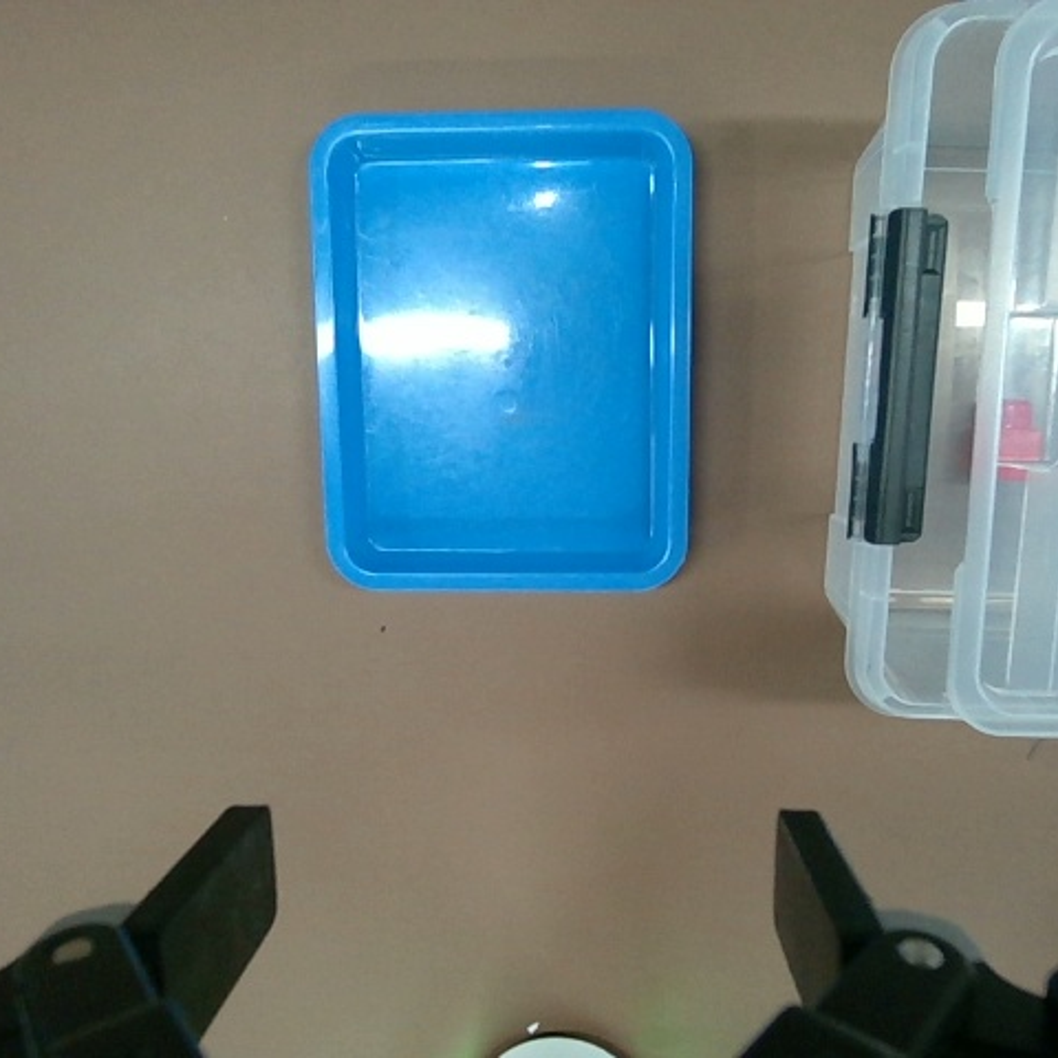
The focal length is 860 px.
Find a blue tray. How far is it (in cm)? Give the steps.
Pixel: (505, 254)
Endpoints: (501, 113), (501, 587)
Span in the image = 587 - 113 = 474 px
True span ≈ 32.8 cm
Depth = focal length * true span / span in the image = 860 * 32.8 / 474 = 59.5 cm
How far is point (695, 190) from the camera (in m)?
0.607
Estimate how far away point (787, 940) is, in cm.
14.3
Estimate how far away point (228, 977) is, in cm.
13.4
